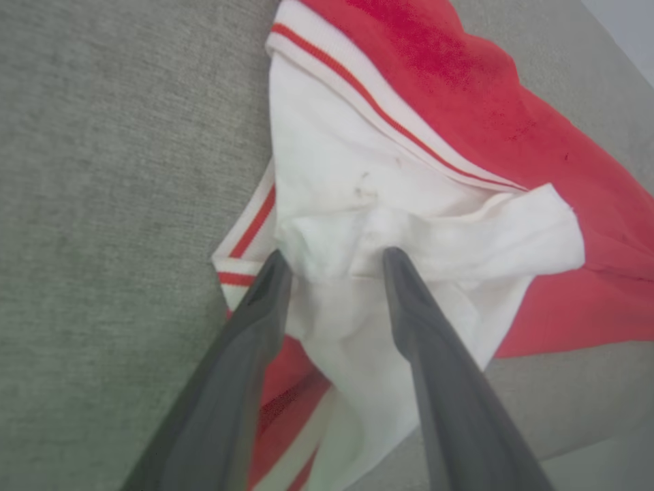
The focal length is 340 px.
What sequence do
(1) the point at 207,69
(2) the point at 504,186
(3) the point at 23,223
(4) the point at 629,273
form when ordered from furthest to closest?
(4) the point at 629,273
(2) the point at 504,186
(1) the point at 207,69
(3) the point at 23,223

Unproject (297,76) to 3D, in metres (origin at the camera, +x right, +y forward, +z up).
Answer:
(-0.011, 0.127, 0.065)

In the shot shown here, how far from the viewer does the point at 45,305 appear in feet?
0.311

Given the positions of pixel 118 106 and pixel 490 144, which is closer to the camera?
pixel 118 106

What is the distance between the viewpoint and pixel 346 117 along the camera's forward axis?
13.5 cm

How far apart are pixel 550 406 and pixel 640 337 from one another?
123 millimetres

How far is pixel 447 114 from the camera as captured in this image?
0.536 ft

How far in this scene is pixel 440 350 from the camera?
0.073 m

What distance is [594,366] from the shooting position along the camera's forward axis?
0.768 feet

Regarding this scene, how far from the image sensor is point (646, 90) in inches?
14.22

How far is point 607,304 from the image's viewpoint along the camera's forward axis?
0.215 metres

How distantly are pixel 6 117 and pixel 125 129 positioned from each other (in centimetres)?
2.8

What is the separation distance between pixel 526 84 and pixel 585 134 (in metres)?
0.080

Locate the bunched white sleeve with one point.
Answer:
(352,225)

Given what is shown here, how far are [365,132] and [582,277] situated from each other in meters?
0.176

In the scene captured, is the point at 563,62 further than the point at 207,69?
Yes

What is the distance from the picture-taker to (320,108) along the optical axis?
0.426 ft

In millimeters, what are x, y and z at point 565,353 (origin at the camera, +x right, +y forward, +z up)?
(160, 215, -73)
